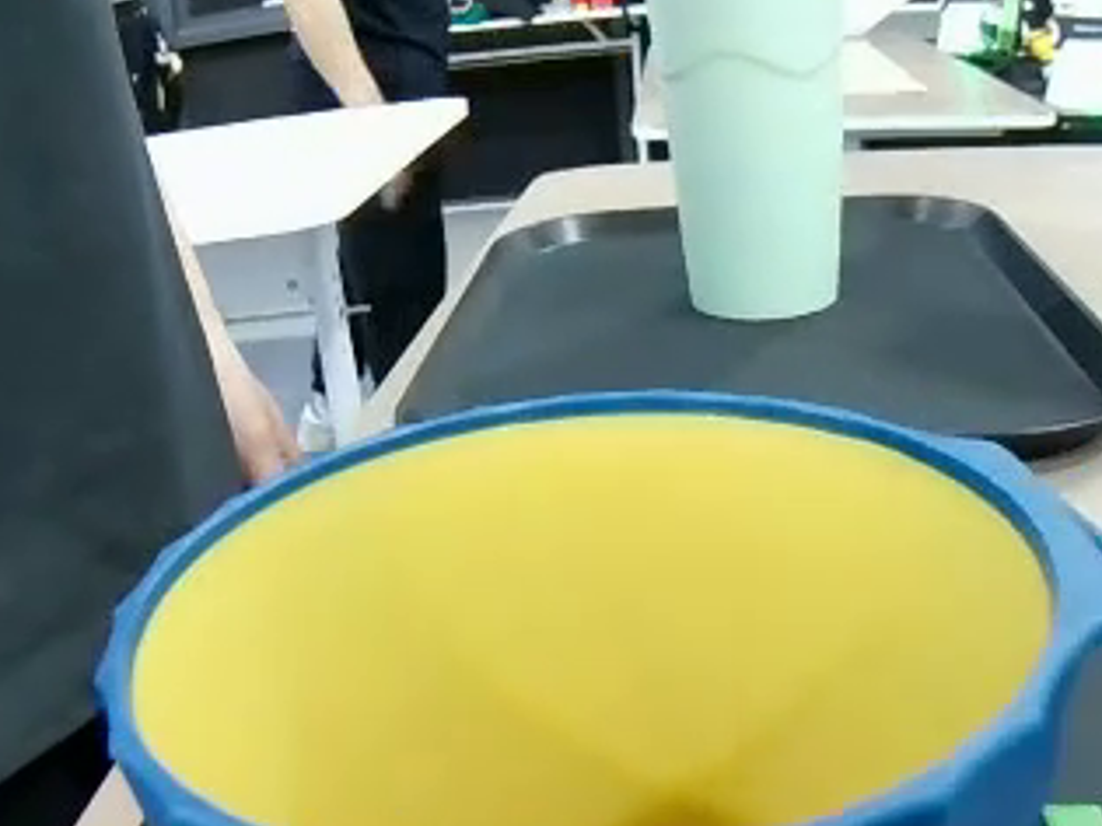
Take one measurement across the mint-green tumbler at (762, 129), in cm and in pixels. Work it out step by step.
True size ~ 7.1 cm
Edge pixels: (669, 129), (841, 129)
Apparent size = 841 - 669 = 172 px
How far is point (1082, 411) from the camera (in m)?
0.41
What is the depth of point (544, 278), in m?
0.60
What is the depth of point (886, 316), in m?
0.52
